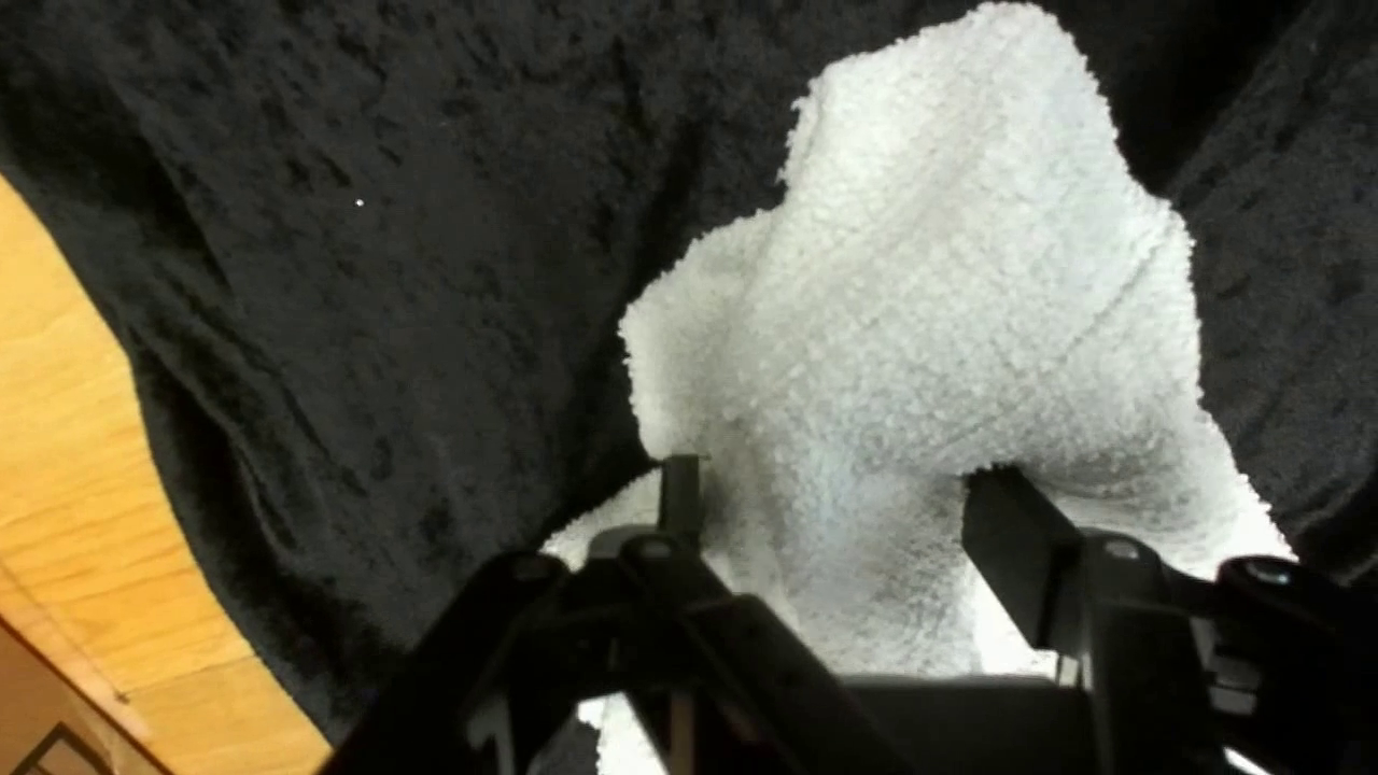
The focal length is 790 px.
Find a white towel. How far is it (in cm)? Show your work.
Pixel: (947, 301)
Edges: (707, 475), (1191, 249)
Span in the image = √((1191 − 707)² + (475 − 249)²) = 534 px
Real span ≈ 9.3 cm
Distance from the camera = focal length × real span / span in the image = 790 × 9.3 / 534 = 13.8 cm
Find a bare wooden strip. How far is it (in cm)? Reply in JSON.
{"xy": [86, 452], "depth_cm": 20.5}
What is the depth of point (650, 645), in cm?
11.1
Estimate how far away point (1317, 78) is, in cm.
15.4
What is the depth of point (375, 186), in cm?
17.2
